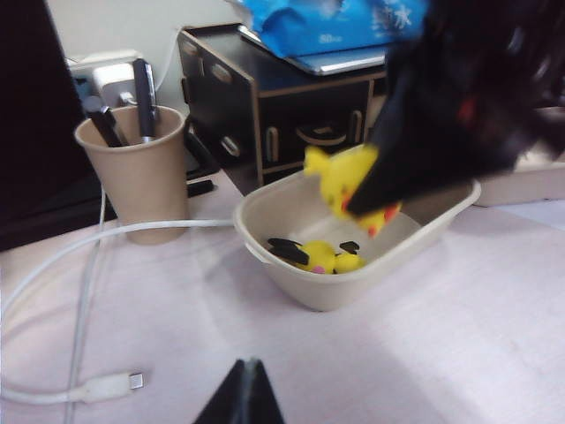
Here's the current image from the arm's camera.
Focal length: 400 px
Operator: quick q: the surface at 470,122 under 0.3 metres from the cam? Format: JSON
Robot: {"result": true}
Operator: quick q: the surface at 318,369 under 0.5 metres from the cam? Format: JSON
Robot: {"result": true}
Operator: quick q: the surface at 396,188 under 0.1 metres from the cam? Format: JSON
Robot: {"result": false}
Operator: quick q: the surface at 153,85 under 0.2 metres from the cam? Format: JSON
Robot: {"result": false}
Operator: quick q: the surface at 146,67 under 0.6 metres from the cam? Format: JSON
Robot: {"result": true}
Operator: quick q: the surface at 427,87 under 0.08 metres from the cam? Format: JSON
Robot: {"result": false}
